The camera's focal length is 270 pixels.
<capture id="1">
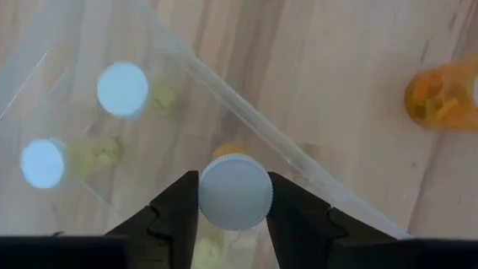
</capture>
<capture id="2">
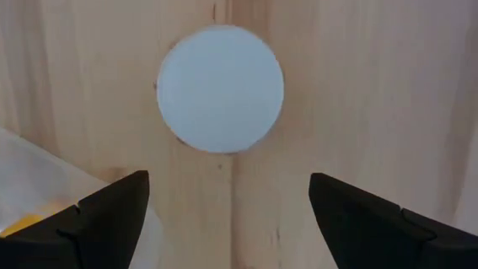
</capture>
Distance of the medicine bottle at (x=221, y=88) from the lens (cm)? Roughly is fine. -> About 10 cm.
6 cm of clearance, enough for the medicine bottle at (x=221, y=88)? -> Yes.
